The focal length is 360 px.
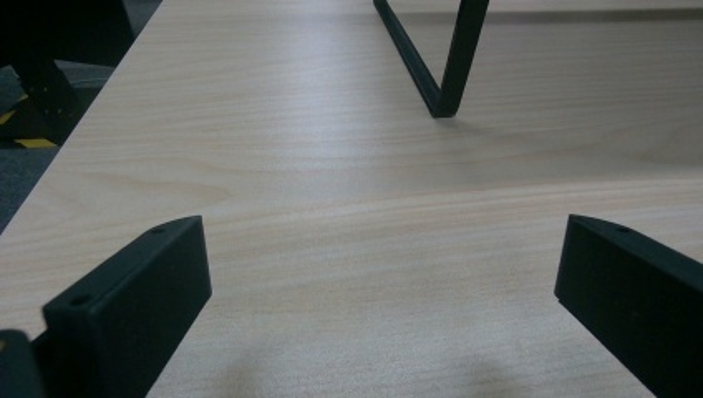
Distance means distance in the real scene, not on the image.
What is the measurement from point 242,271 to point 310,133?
89 mm

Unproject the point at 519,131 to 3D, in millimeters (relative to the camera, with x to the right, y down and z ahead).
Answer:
(96, -39, 204)

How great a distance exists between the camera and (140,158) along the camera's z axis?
0.577 feet

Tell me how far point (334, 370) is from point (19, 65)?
1460 millimetres

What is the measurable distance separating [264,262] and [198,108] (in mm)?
116

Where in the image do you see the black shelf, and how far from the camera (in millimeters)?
(460,68), 200 millimeters

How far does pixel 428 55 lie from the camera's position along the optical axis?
0.865 feet

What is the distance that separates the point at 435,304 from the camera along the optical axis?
0.130 meters

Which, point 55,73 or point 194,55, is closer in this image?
point 194,55

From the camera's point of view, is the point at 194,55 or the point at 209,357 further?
the point at 194,55

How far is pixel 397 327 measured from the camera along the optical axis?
124 mm

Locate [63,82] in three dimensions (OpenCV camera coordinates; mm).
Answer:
(-951, -388, 1180)

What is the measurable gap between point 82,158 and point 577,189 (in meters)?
0.241

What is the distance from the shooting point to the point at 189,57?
9.79 inches

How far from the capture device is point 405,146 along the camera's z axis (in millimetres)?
192

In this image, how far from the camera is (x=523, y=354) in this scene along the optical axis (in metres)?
0.119

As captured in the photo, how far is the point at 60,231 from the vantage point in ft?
0.472

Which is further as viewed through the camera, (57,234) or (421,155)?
(421,155)
